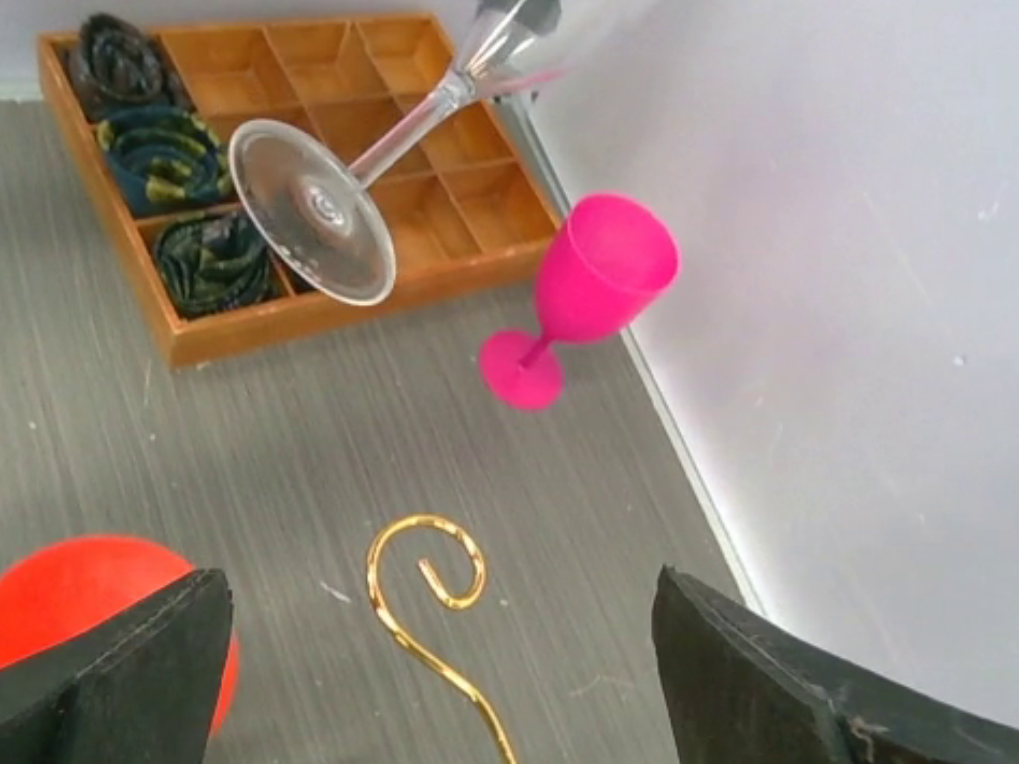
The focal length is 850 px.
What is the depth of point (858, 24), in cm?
54.4
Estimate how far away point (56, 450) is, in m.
0.54
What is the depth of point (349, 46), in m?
0.74
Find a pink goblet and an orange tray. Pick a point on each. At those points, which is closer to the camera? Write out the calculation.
Pink goblet: at (613, 257), depth ≈ 60.9 cm
Orange tray: at (474, 220), depth ≈ 74.1 cm
Comparison: 60.9 < 74.1
Closer: pink goblet
